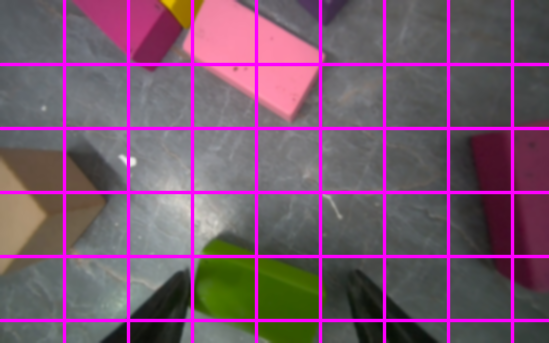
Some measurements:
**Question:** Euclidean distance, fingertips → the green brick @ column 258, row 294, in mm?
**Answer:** Around 9 mm

